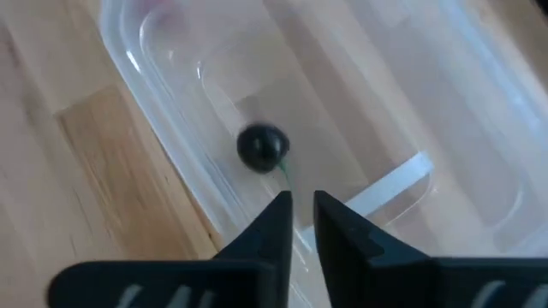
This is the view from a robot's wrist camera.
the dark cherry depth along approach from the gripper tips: 4.2 centimetres
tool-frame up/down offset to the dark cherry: up 1.2 centimetres
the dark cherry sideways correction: left 1.8 centimetres
